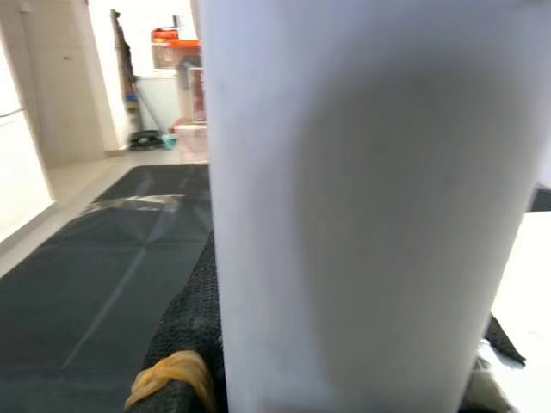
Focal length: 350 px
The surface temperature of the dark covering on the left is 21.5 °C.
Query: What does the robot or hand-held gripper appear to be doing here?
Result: Apparently handling a pale, smooth object
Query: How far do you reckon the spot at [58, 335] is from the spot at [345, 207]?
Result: 35.3 cm.
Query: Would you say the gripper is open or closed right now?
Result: Hard to tell; its view is mostly blocked
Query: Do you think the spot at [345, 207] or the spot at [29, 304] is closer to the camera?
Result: The spot at [345, 207].
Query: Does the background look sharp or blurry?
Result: The background looks rather blurry, with very bright, washed-out areas.
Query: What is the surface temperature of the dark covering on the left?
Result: 21.5 °C
